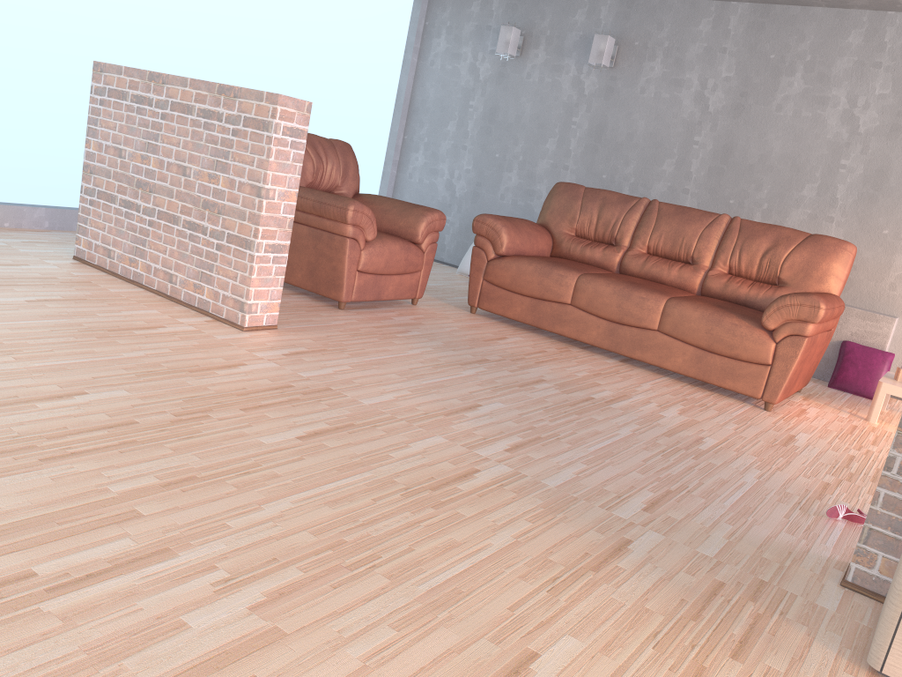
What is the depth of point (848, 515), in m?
2.692
